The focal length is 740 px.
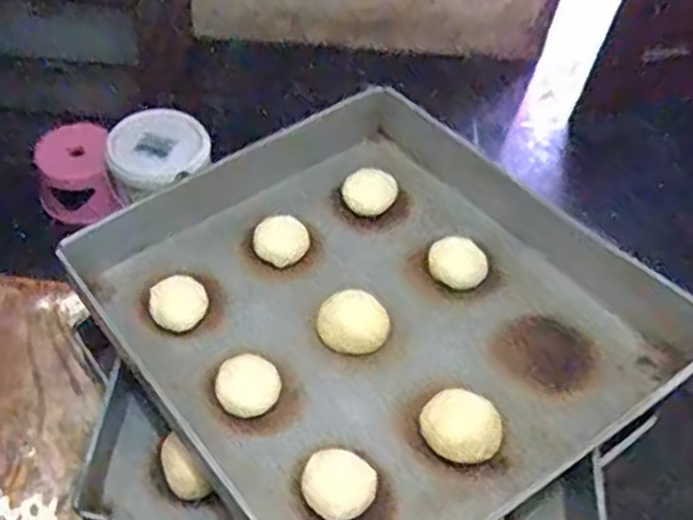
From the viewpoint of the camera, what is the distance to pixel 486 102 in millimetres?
2453

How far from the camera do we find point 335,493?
1.892 ft

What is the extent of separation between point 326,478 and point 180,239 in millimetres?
304

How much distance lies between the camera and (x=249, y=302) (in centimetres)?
69.3

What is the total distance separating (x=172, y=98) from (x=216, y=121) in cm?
21.9

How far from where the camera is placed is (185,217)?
2.462 ft

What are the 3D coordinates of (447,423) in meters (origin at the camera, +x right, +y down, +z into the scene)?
(0.076, 0.134, 0.626)

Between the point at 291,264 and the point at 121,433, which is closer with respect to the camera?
the point at 121,433

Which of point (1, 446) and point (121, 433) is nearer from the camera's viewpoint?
point (121, 433)

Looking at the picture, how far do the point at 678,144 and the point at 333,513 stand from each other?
210.6 centimetres

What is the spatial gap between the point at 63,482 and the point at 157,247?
27.4cm

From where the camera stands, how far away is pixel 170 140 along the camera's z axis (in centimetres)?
183.6

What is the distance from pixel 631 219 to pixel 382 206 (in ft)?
6.05

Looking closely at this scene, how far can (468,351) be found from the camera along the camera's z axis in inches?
27.37

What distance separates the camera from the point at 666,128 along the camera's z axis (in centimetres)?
239.1

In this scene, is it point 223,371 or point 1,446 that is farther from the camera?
point 1,446

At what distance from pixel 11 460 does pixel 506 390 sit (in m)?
0.50

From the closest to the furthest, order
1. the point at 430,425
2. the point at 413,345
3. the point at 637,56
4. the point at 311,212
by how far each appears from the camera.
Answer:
the point at 430,425, the point at 413,345, the point at 311,212, the point at 637,56

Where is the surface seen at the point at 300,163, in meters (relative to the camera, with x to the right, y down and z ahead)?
(-0.054, -0.103, 0.816)

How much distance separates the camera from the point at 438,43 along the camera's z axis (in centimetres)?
240.1

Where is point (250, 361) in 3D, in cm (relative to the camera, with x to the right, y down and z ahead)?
(-8.6, 8.9, 64.6)

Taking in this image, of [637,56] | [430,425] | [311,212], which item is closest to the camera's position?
[430,425]

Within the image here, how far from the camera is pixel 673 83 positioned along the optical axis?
2.34 meters
